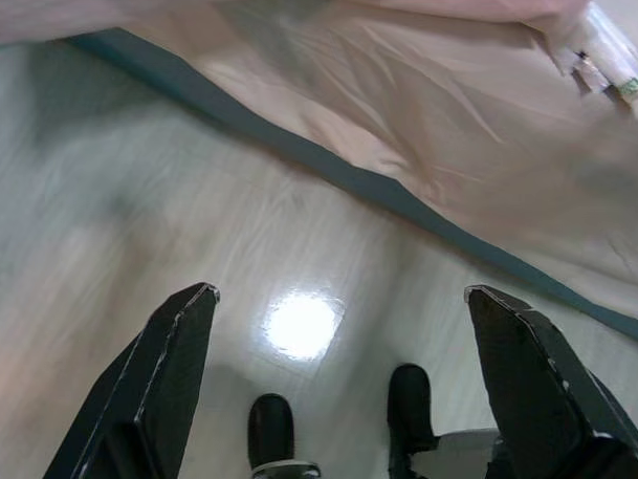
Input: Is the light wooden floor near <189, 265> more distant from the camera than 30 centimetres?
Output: Yep.
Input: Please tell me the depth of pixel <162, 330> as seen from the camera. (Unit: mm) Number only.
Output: 81
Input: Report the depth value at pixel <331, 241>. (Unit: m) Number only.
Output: 0.697
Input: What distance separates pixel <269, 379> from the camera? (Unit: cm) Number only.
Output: 65.2
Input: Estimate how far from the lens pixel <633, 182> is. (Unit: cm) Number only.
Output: 33.7
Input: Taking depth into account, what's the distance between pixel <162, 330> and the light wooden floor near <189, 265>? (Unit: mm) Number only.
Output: 602
